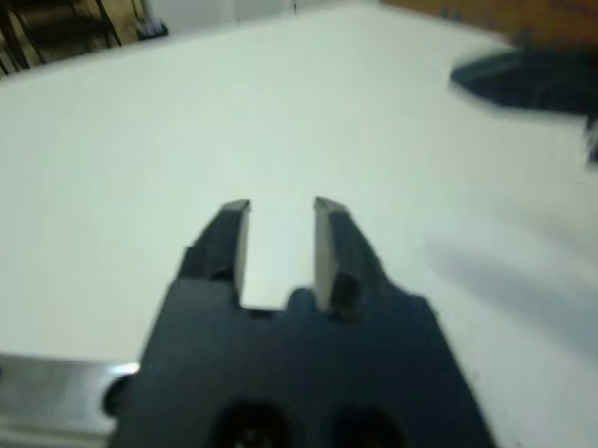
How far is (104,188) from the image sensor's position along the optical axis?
273mm

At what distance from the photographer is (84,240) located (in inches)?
8.90

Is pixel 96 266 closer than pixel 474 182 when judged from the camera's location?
Yes

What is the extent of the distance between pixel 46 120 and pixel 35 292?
281mm

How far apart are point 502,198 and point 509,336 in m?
0.148

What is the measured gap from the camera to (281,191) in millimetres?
283

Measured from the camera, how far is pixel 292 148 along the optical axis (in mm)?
336

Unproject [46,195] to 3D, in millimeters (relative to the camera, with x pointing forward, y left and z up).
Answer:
(262, 234, 27)

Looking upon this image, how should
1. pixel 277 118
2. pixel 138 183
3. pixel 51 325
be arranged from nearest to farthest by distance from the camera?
pixel 51 325 → pixel 138 183 → pixel 277 118

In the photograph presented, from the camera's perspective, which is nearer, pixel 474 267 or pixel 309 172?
pixel 474 267

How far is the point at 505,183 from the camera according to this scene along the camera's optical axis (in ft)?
0.985

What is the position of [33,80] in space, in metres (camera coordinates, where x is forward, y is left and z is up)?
(0.446, 0.419, 0.228)

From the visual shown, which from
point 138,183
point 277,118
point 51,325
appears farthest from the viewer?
point 277,118

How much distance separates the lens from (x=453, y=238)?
245 mm

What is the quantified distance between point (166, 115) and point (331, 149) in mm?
218

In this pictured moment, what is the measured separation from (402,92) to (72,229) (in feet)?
1.491

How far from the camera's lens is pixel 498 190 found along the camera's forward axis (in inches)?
11.58

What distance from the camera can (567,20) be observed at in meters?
0.898

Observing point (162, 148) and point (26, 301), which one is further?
point (162, 148)

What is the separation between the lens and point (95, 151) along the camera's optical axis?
1.031 feet

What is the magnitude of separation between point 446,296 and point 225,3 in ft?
10.627

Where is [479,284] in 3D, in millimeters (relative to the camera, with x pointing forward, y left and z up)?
(213, -125, -42)

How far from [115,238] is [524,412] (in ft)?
0.937
